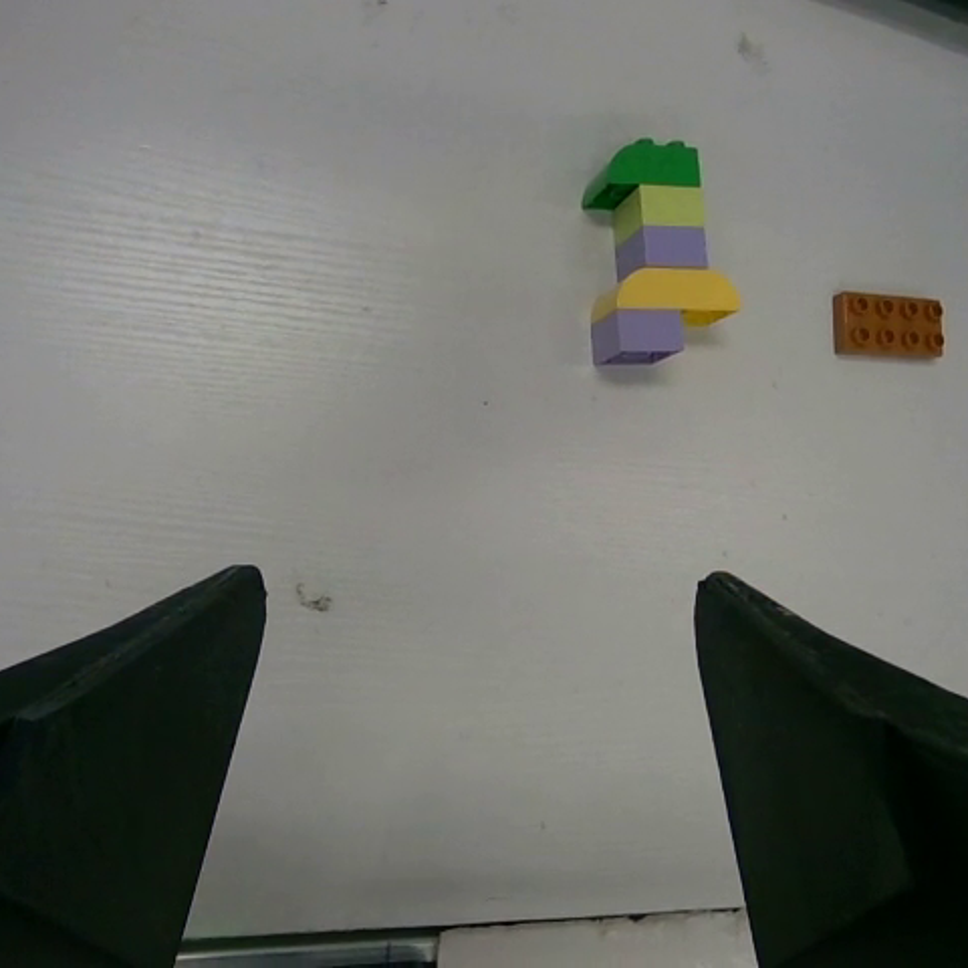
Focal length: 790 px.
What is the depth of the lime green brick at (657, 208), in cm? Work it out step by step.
True size ≈ 4.1 cm
Endpoints: (613, 217), (702, 200)
Apparent size = √((702 − 613)² + (217 − 200)²) = 91 px
Depth = focal length × true size / apparent size = 790 × 4.1 / 91 = 35.6 cm
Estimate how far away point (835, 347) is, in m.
0.410
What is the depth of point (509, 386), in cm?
36.1
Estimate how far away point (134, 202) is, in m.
0.321
